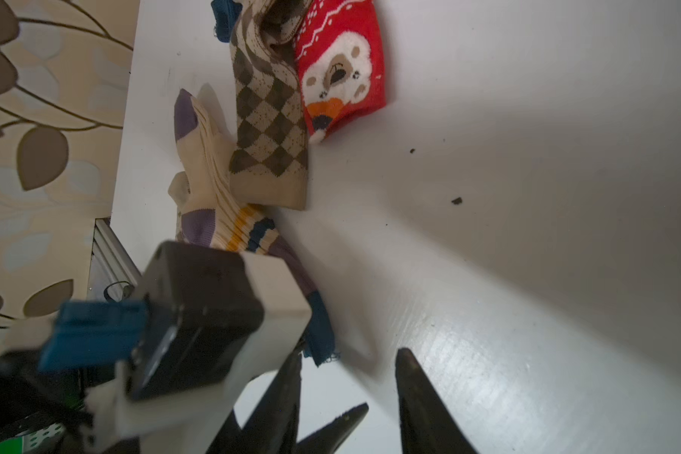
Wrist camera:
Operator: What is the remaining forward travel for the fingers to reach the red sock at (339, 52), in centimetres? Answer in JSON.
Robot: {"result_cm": 15.6}
